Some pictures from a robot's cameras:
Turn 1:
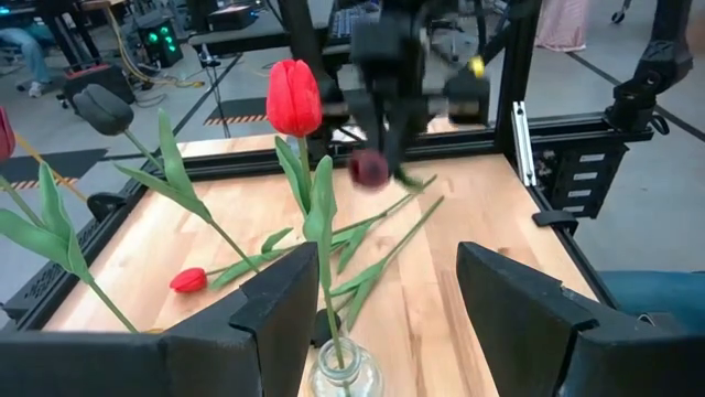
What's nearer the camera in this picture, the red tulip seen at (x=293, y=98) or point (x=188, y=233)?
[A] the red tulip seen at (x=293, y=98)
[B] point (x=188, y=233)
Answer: [A] the red tulip seen at (x=293, y=98)
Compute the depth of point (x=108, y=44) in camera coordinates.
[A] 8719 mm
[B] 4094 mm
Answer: [B] 4094 mm
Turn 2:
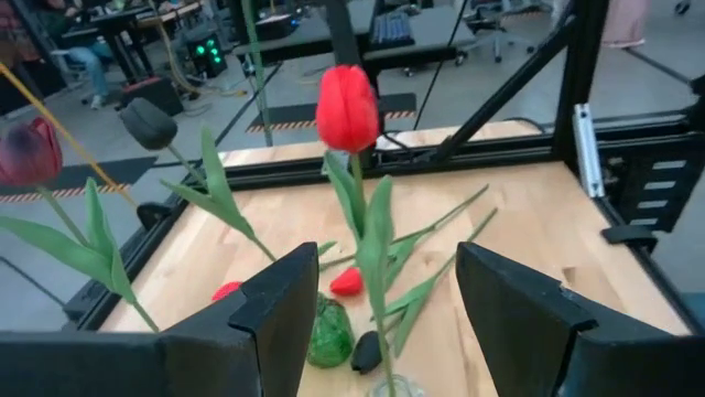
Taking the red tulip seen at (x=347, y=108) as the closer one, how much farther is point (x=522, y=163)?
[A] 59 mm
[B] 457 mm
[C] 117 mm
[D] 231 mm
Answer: [B] 457 mm
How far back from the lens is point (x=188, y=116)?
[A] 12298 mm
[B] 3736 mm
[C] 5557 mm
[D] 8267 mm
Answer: [B] 3736 mm
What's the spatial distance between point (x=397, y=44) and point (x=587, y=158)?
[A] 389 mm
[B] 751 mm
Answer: [B] 751 mm
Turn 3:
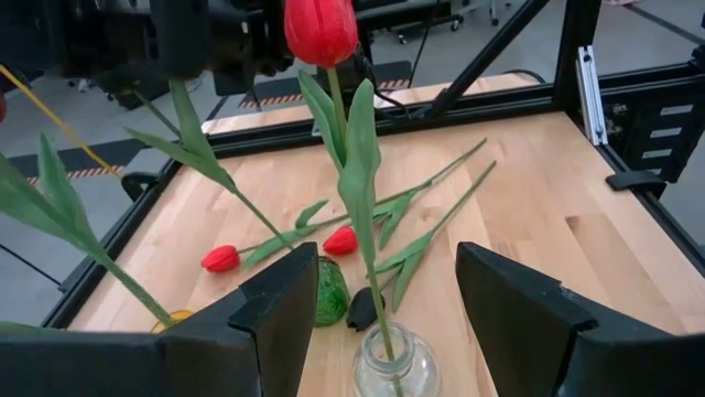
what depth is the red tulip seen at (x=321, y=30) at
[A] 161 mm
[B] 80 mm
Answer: [A] 161 mm
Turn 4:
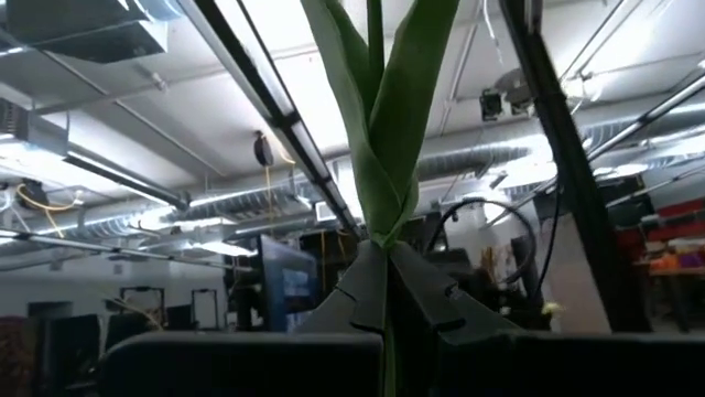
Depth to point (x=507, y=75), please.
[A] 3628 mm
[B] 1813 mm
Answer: [A] 3628 mm
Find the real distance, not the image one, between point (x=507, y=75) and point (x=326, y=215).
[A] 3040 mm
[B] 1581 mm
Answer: [A] 3040 mm
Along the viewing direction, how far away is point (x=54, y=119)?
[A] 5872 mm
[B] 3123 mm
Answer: [B] 3123 mm
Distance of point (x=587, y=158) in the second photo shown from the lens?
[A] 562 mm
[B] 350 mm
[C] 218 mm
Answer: [A] 562 mm
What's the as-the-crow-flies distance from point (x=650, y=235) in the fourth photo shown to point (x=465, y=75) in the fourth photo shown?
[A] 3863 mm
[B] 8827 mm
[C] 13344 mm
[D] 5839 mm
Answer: [A] 3863 mm
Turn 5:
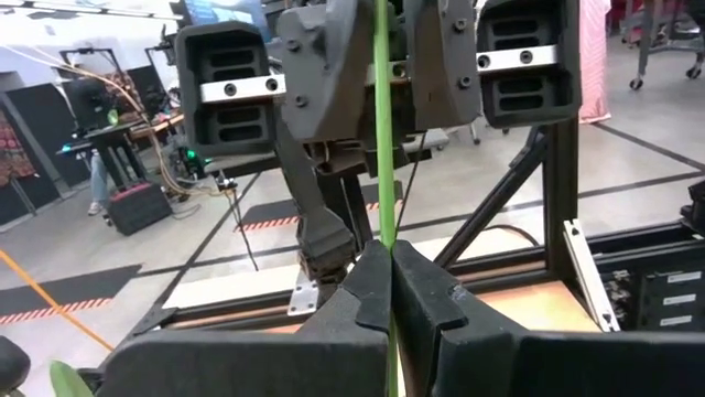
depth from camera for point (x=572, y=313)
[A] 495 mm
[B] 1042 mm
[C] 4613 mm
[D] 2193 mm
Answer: [A] 495 mm
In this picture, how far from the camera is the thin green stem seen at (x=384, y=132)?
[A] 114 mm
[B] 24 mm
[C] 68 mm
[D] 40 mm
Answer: [A] 114 mm
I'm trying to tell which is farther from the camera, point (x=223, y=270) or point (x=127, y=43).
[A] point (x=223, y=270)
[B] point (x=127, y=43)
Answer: [B] point (x=127, y=43)
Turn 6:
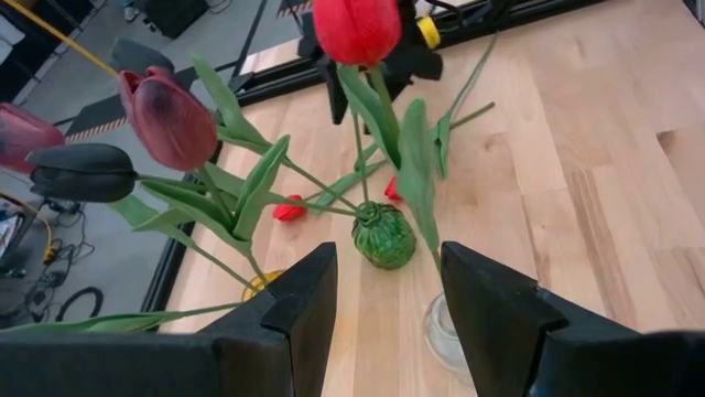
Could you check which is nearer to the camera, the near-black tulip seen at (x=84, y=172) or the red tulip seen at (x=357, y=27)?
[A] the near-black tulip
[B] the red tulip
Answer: [B] the red tulip
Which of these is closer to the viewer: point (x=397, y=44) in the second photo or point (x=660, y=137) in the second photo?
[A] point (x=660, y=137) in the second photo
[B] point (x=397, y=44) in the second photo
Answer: [A] point (x=660, y=137) in the second photo
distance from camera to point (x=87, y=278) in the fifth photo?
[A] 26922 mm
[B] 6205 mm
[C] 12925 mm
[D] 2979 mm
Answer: [D] 2979 mm
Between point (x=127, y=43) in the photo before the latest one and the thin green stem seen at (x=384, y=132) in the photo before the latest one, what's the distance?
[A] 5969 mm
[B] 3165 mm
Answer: [A] 5969 mm
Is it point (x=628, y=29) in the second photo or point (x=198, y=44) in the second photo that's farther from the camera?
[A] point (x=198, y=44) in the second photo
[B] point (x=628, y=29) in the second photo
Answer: [A] point (x=198, y=44) in the second photo
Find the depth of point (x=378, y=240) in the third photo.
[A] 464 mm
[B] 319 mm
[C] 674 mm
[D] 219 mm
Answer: [A] 464 mm
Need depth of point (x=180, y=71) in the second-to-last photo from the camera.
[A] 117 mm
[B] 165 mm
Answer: [B] 165 mm
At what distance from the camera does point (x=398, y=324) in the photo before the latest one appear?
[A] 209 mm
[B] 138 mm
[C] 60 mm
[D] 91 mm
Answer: [D] 91 mm
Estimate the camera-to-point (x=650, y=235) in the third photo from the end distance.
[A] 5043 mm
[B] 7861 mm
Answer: [A] 5043 mm
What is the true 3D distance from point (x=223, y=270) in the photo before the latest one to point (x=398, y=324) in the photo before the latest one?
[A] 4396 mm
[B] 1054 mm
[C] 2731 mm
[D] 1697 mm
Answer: [C] 2731 mm
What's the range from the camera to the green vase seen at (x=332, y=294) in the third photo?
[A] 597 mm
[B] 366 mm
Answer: [B] 366 mm
